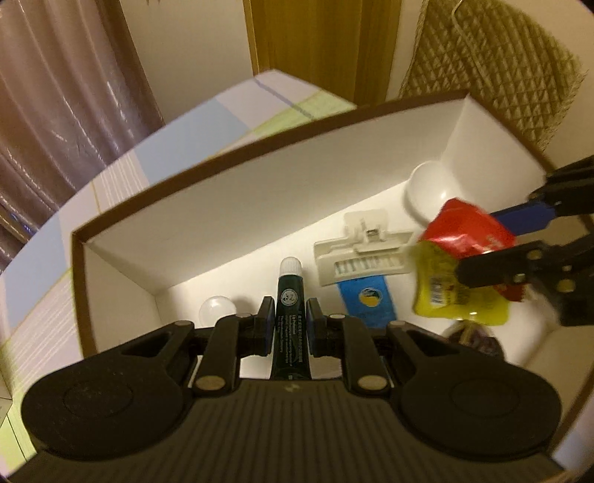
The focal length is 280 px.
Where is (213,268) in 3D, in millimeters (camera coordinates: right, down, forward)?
(-71, 28, 242)

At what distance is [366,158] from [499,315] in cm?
19.3

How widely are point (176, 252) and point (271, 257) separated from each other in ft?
0.28

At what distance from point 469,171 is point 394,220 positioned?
0.10m

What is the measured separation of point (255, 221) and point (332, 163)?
74 millimetres

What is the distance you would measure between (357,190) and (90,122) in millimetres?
1208

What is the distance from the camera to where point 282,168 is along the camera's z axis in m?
0.18

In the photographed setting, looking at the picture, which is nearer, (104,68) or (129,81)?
(104,68)

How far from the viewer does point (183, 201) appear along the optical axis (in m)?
0.16

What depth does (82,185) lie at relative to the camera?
3.432ft

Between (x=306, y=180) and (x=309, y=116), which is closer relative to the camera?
(x=306, y=180)

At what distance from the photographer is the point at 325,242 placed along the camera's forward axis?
0.22m

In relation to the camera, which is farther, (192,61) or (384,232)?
(192,61)

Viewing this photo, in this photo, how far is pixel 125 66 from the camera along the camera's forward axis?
2.721 ft

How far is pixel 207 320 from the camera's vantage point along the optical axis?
17.5 centimetres

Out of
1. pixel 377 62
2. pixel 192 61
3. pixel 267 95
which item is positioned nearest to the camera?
pixel 267 95

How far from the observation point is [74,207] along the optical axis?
11.52 inches

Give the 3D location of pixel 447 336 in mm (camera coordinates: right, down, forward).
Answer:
(130, 84, 195)

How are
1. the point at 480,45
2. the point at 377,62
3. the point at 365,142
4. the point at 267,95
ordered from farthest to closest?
the point at 377,62 → the point at 480,45 → the point at 267,95 → the point at 365,142

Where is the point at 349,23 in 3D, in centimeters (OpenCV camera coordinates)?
(12.4, -46.5, 46.4)

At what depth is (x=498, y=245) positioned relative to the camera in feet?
0.40

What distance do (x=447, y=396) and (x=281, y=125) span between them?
348 mm

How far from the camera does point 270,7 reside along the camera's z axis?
0.33 metres
